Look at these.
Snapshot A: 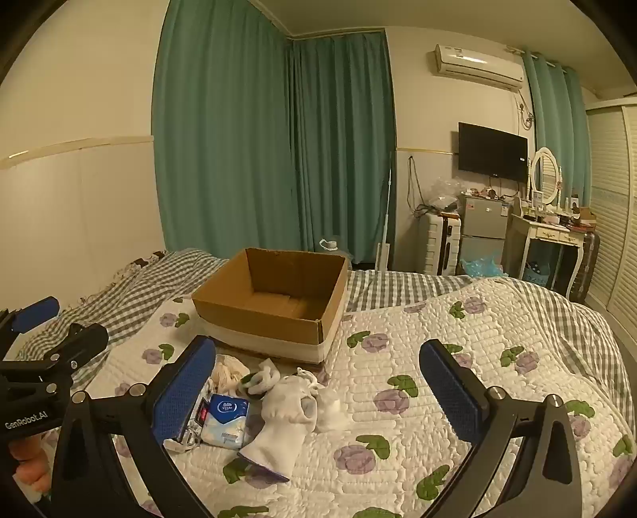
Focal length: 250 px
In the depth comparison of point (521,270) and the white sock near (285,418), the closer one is the white sock near (285,418).
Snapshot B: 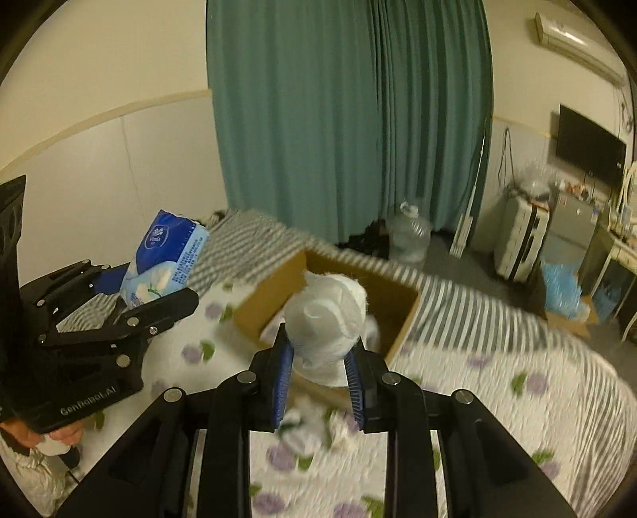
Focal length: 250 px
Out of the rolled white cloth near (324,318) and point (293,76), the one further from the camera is point (293,76).
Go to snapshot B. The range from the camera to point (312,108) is 110 cm.
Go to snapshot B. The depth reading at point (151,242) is 13 cm.
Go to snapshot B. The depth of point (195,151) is 67 cm.
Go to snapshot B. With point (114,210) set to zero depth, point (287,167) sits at 62 cm.
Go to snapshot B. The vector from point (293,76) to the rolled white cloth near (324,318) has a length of 124 cm.
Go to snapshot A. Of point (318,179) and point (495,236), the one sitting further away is point (318,179).
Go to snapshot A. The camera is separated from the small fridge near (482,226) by 150 cm.
